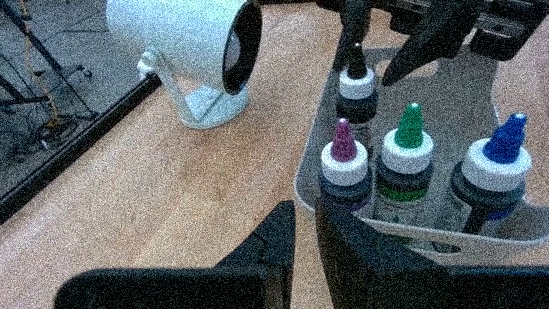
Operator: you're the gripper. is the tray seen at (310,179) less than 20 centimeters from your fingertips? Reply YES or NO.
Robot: YES
